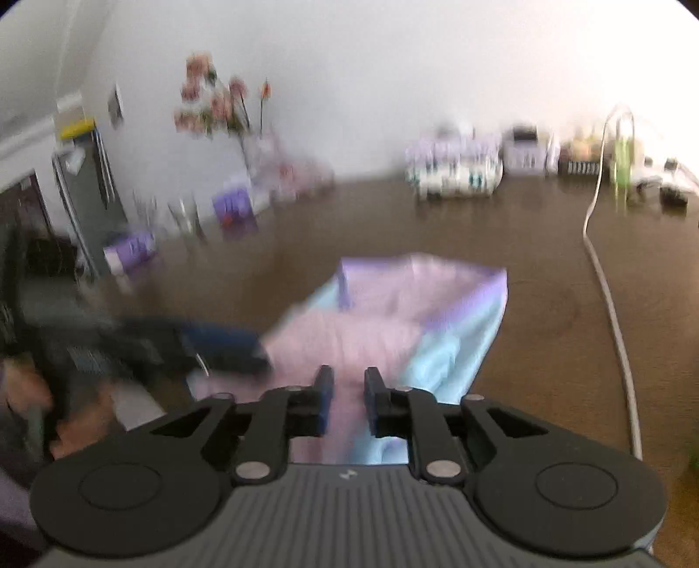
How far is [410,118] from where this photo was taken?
0.769 metres

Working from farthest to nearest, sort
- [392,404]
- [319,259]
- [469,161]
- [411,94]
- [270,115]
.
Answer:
[270,115], [411,94], [469,161], [319,259], [392,404]

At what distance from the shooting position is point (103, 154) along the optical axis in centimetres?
229.2

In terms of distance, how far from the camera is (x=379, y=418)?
3.56 inches

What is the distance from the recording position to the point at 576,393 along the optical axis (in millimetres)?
151

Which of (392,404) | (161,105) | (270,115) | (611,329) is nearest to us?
(392,404)

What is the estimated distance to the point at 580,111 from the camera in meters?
0.501

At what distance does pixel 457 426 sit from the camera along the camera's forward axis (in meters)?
0.083

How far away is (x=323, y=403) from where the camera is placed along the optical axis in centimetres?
9.6

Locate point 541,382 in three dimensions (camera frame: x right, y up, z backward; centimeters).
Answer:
(11.6, -5.1, -16.7)

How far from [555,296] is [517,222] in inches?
7.04

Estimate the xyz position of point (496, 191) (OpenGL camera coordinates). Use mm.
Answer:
(261, 191, -516)

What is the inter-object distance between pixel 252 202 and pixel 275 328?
2.119 feet

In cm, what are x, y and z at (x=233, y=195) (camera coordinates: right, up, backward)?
(-32.6, 28.6, -83.7)

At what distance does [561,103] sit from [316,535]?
0.830 m

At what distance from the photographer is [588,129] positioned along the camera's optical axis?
0.512m

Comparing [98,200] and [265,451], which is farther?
[98,200]

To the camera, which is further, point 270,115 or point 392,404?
point 270,115

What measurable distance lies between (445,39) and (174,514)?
89.8 centimetres

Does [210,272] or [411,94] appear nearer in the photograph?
[210,272]

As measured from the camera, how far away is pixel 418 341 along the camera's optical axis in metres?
0.176

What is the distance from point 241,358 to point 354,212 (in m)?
0.445

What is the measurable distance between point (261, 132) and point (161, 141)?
1082 millimetres
